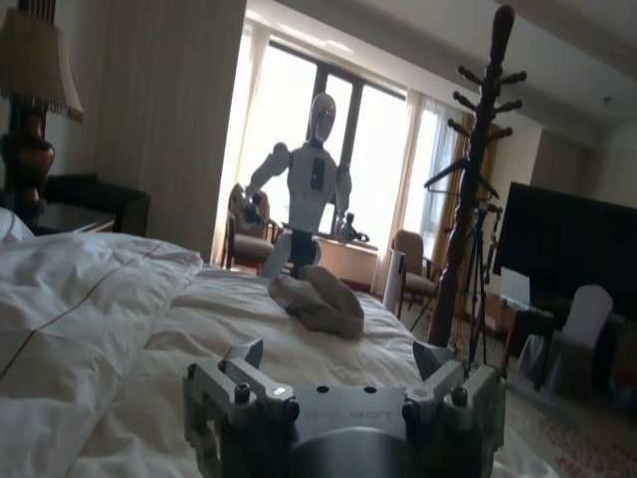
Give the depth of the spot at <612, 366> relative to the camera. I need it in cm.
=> Roughly 378.4 cm
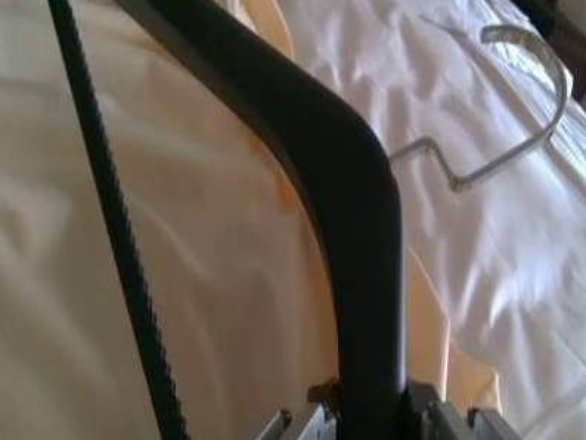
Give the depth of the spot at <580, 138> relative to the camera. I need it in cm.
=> Roughly 103.2 cm
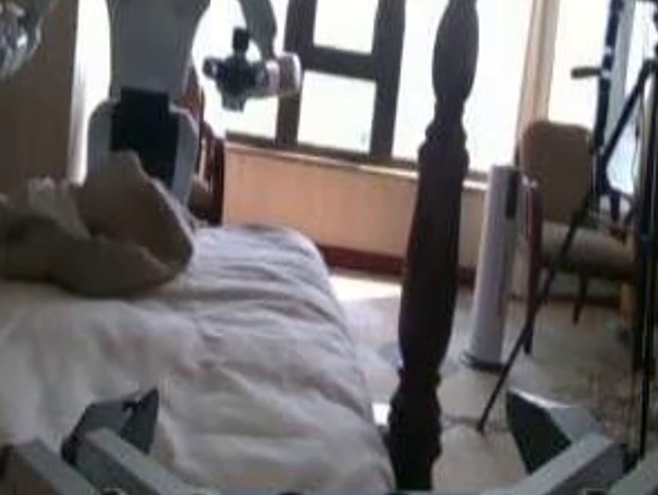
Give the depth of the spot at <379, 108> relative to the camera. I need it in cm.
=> Roughly 468.1 cm
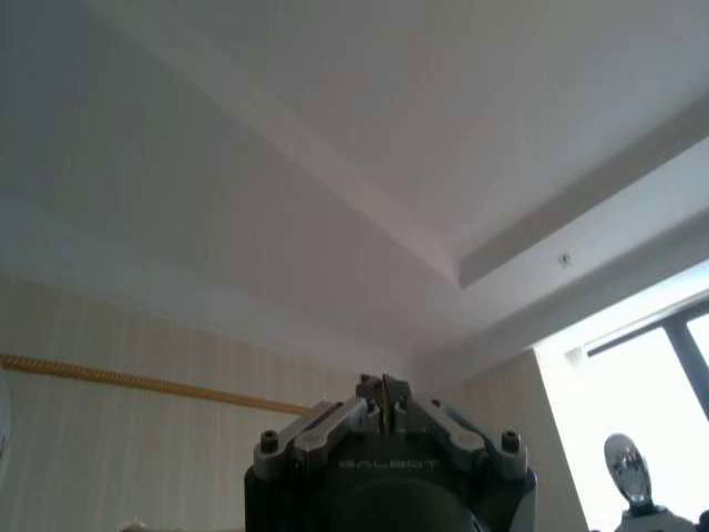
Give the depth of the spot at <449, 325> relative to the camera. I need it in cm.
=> Roughly 330.9 cm
